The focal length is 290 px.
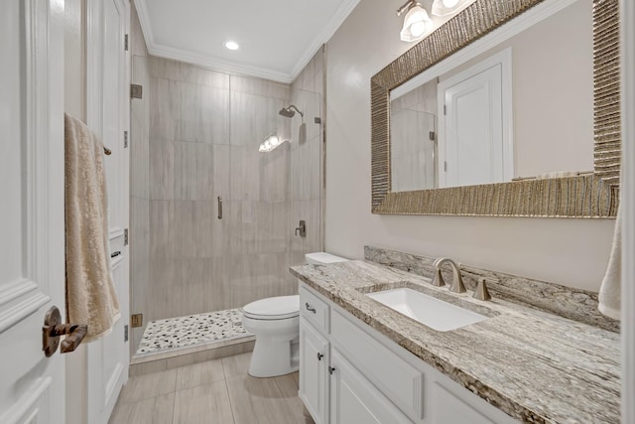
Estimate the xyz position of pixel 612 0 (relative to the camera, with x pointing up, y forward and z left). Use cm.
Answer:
(57, 77, -79)

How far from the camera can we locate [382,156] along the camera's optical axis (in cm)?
173

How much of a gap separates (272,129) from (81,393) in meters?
2.33

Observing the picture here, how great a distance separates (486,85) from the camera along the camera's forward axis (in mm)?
1143

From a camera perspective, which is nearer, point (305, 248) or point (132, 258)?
point (132, 258)

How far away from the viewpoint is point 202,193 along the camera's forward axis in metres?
2.72

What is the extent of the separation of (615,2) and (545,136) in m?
0.36

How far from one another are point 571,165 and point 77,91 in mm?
1718

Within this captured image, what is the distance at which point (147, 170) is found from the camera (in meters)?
2.41

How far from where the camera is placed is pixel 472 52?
3.92 ft

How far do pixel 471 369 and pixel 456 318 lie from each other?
506mm

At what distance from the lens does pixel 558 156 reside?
91cm

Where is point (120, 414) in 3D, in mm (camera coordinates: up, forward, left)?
(-1117, 1593, 1087)

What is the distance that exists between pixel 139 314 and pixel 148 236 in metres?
0.66

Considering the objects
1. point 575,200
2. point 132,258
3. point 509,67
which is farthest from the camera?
point 132,258

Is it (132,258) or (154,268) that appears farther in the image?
(154,268)

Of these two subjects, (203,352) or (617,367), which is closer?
(617,367)

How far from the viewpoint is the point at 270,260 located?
9.26 ft

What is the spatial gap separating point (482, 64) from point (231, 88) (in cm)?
228

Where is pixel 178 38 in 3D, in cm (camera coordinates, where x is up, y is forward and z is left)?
(148, 245, 119)

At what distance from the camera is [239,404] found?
168cm

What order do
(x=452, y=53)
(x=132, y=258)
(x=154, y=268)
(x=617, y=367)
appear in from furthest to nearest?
(x=154, y=268) → (x=132, y=258) → (x=452, y=53) → (x=617, y=367)

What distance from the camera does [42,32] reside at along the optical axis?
0.56 m
